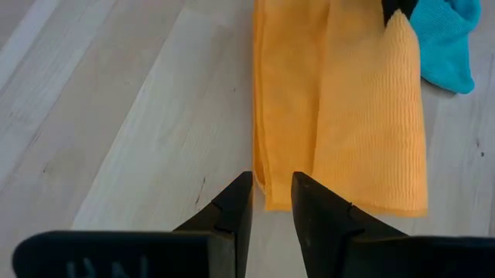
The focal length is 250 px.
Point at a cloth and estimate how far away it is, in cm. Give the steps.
Location: (339, 128)
Opposite edges: (254, 108), (421, 108)
Span in pixels = 421 - 254 = 167 px
True span ≈ 12.2 cm
Distance = focal length · true span / span in pixels = 250 · 12.2 / 167 = 18.3 cm
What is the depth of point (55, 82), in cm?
18.3
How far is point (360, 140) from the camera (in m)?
0.18
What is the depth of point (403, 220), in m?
0.24
